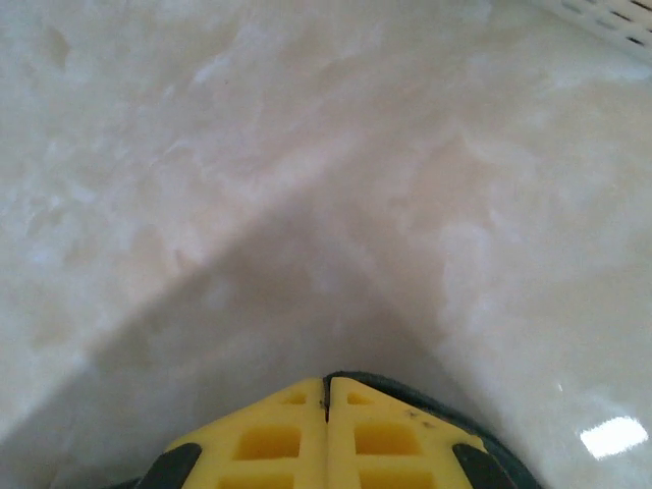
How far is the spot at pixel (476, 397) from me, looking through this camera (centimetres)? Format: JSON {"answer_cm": 15.9}
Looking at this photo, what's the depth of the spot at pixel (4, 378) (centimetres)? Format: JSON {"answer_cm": 20.1}
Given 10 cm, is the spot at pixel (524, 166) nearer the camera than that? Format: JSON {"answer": false}
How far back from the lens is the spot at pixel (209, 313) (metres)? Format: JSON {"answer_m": 0.176}
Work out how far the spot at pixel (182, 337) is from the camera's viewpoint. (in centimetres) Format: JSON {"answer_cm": 18.0}
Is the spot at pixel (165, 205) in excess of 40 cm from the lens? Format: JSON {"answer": false}
